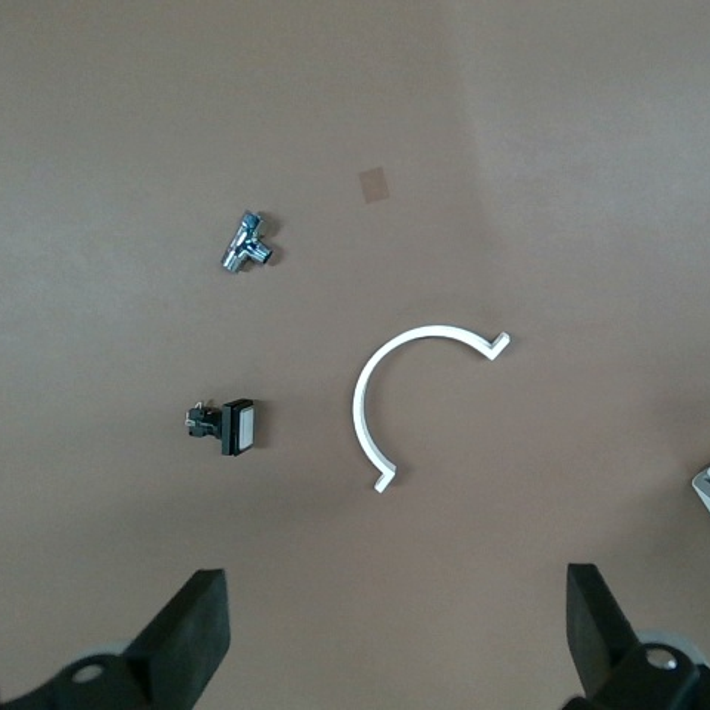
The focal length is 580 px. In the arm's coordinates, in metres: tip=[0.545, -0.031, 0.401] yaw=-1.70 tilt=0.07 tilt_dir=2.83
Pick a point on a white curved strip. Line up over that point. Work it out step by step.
White curved strip: at (429, 332)
Where the gripper would land: (431, 359)
Error right in the picture ~ -0.001 m
Error up in the picture ~ 0.028 m
Picture right, in the arm's axes = (cos(yaw), sin(yaw)) = (cos(-1.70), sin(-1.70)) = (-0.129, -0.992)
Picture up, in the arm's axes = (-sin(yaw), cos(yaw)) = (0.992, -0.129)
Move = error right * picture right + error up * picture up = -0.001 * (-0.129, -0.992) + 0.028 * (0.992, -0.129) = (0.028, -0.003) m
Goal = tip + move = (0.545, -0.031) + (0.028, -0.003) = (0.573, -0.034) m
Distance to move = sqrt(0.028**2 + (-0.003)**2) = 0.028 m
Lined up before the move (within 0.02 m)? 0.028 >= 0.02, so no
